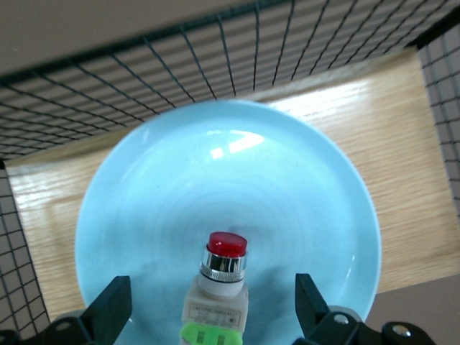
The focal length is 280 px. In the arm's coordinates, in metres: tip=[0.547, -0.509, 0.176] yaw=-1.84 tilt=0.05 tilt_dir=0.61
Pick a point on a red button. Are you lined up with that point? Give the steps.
Red button: at (226, 245)
Where the gripper would land: (214, 280)
Error right in the picture: about 0.007 m
Error up in the picture: about 0.021 m
Picture right, in the arm's axes = (cos(yaw), sin(yaw)) = (cos(-1.84), sin(-1.84)) = (-0.266, -0.964)
Picture up, in the arm's axes = (-sin(yaw), cos(yaw)) = (0.964, -0.266)
Move = error right * picture right + error up * picture up = 0.007 * (-0.266, -0.964) + 0.021 * (0.964, -0.266) = (0.018, -0.012) m
Goal = tip + move = (0.547, -0.509) + (0.018, -0.012) = (0.565, -0.521) m
Length of the move = sqrt(0.018^2 + (-0.012)^2) = 0.022 m
Lined up (within 0.02 m)? 0.022 >= 0.02, so no
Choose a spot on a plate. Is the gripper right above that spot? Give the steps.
Plate: at (287, 187)
Where the gripper would land: (214, 280)
Error right in the picture: about 0.048 m
Error up in the picture: about 0.053 m
Picture right, in the arm's axes = (cos(yaw), sin(yaw)) = (cos(-1.84), sin(-1.84)) = (-0.266, -0.964)
Picture up, in the arm's axes = (-sin(yaw), cos(yaw)) = (0.964, -0.266)
Move = error right * picture right + error up * picture up = 0.048 * (-0.266, -0.964) + 0.053 * (0.964, -0.266) = (0.038, -0.060) m
Goal = tip + move = (0.547, -0.509) + (0.038, -0.060) = (0.585, -0.569) m
Length of the move = sqrt(0.038^2 + (-0.060)^2) = 0.071 m
Lined up (within 0.02 m)? 0.071 >= 0.02, so no
